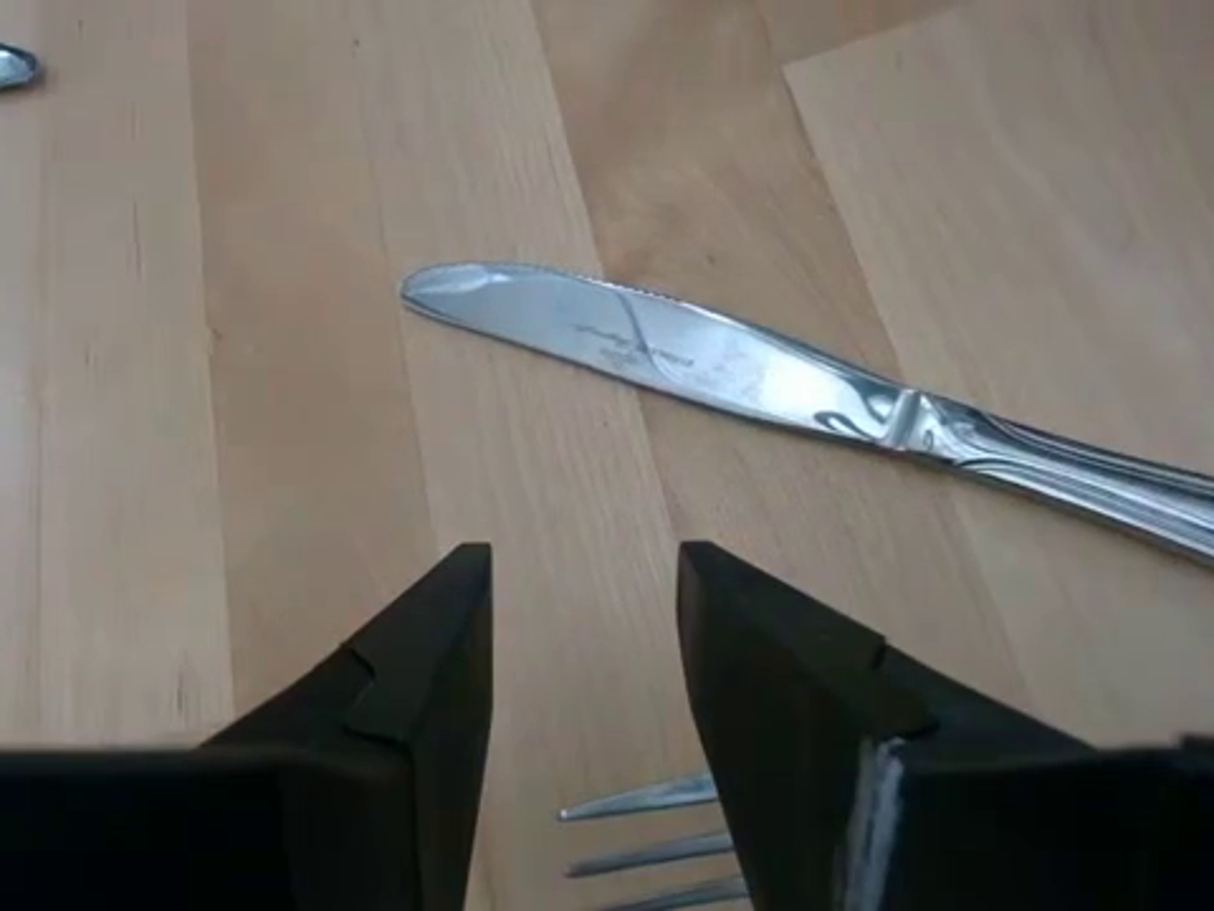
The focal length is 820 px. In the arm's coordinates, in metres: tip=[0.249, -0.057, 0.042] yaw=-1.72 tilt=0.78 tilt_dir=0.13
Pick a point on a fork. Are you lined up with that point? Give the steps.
Fork: pixel (674, 800)
Where the gripper would land if it went straight down: (628, 641)
Gap right in the image ≈ 0.006 m
Gap up in the image ≈ -0.026 m
Image right, in the arm's axes = (cos(yaw), sin(yaw)) = (cos(-1.72), sin(-1.72)) = (-0.149, -0.989)
Image up, in the arm's axes = (-sin(yaw), cos(yaw)) = (0.989, -0.149)
Move = gap right × image right + gap up × image up = 0.006 × (-0.149, -0.989) + (-0.026) × (0.989, -0.149) = (-0.027, -0.002) m
Goal = tip + move = (0.249, -0.057) + (-0.027, -0.002) = (0.222, -0.059) m
Length of the move = √((-0.027)² + (-0.002)²) = 0.027 m
Lined up (within 0.02 m)? 0.027 ≥ 0.02, so no
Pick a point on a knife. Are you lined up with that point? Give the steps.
Knife: pixel (765, 368)
Where the gripper would land if it went straight down: (628, 641)
Gap right in the image ≈ 0.028 m
Gap up in the image ≈ 0.049 m
Image right, in the arm's axes = (cos(yaw), sin(yaw)) = (cos(-1.72), sin(-1.72)) = (-0.149, -0.989)
Image up, in the arm's axes = (-sin(yaw), cos(yaw)) = (0.989, -0.149)
Move = gap right × image right + gap up × image up = 0.028 × (-0.149, -0.989) + 0.049 × (0.989, -0.149) = (0.044, -0.035) m
Goal = tip + move = (0.249, -0.057) + (0.044, -0.035) = (0.293, -0.092) m
Length of the move = √(0.044² + (-0.035)²) = 0.056 m
Lined up (within 0.02 m)? 0.056 ≥ 0.02, so no
